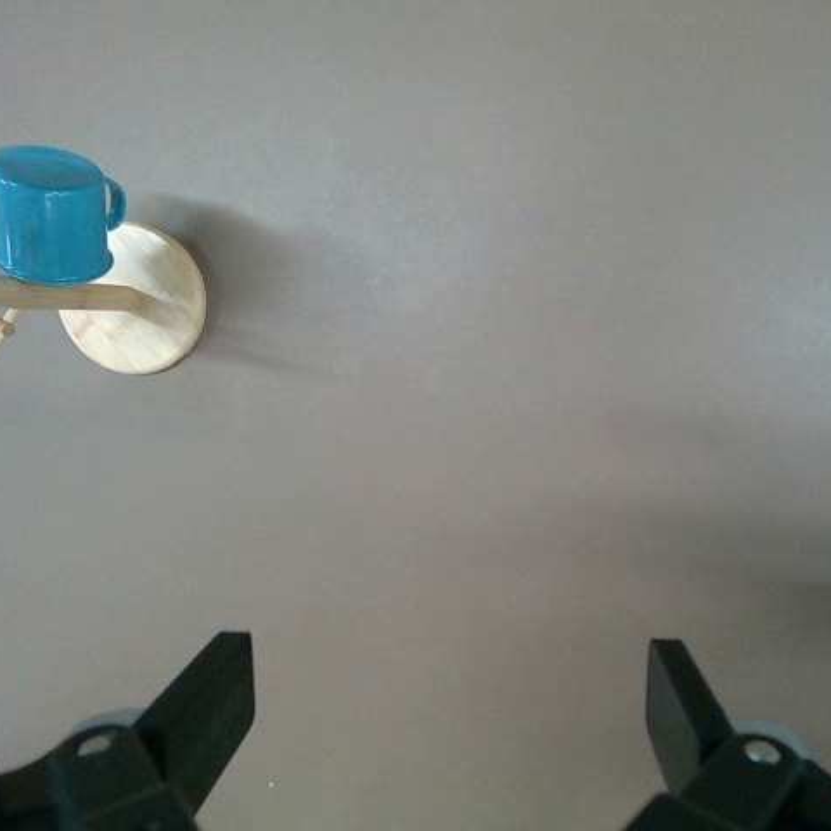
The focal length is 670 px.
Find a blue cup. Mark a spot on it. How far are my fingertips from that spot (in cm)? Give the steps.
Where the fingertips would meet: pixel (451, 676), depth ≈ 16.4 cm
Blue cup: pixel (47, 194), depth ≈ 42.7 cm
Forward = object depth - fingertip depth = 42.7 - 16.4 = 26.3 cm
Right of the fingertips ≈ -27.6 cm
Down from the fingertips ≈ -20.9 cm
Total distance = sqrt(forward^2 + right^2 + down^2) = sqrt(26.3^2 + (-27.6)^2 + (-20.9)^2) = 43.5 cm
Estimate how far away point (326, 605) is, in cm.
62.8
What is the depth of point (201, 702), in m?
0.124
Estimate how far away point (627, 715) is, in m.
0.634
